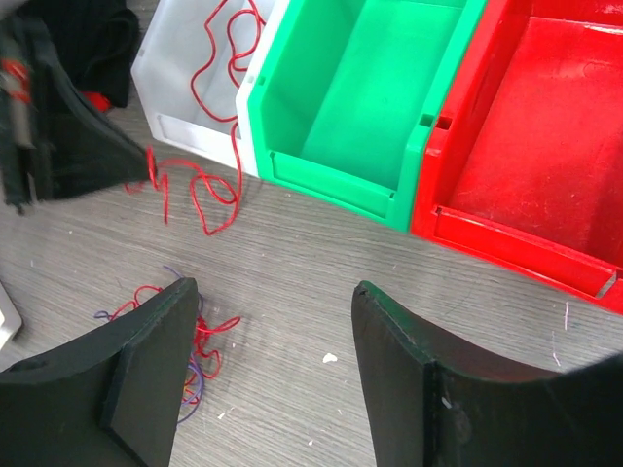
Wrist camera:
What's the depth to pixel (450, 403)? (Unit: mm) Just the number.
66
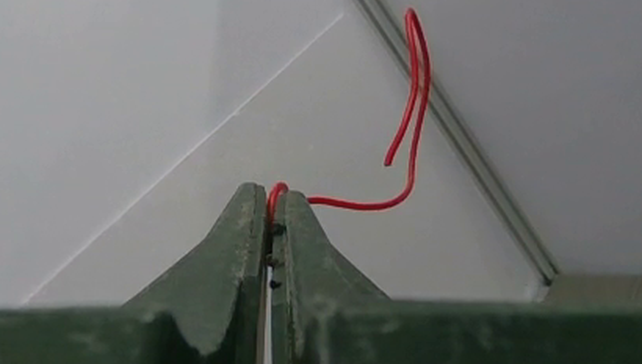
What's the depth to pixel (241, 168)? (Unit: mm) Just the number.
877
